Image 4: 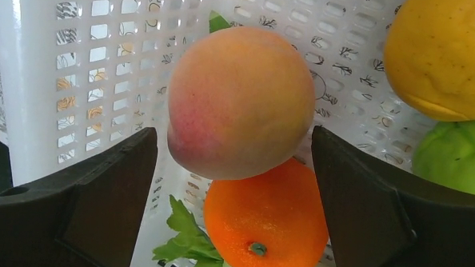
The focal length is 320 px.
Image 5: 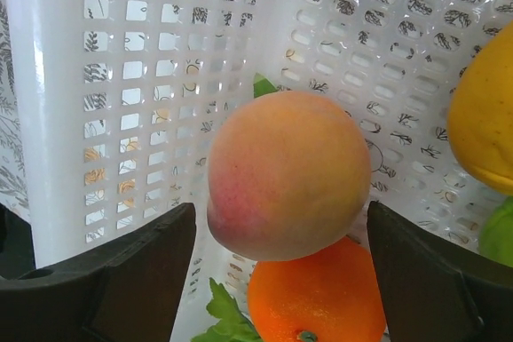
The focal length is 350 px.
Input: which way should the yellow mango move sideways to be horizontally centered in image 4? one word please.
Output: left
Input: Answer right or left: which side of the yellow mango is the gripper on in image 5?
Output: left
